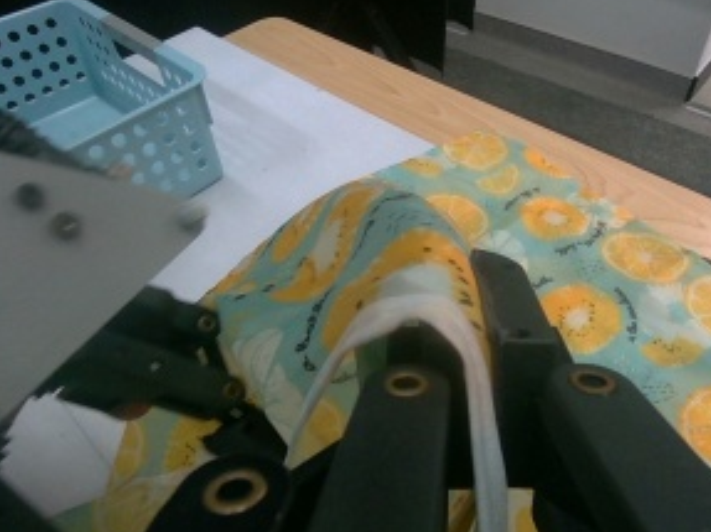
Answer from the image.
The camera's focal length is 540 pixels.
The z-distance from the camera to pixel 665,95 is 1475 mm.
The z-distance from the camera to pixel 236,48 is 559 mm.
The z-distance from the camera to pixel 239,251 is 370 mm.
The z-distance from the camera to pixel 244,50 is 553 mm.
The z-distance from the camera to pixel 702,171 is 1265 mm.
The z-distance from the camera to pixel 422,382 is 70 mm.
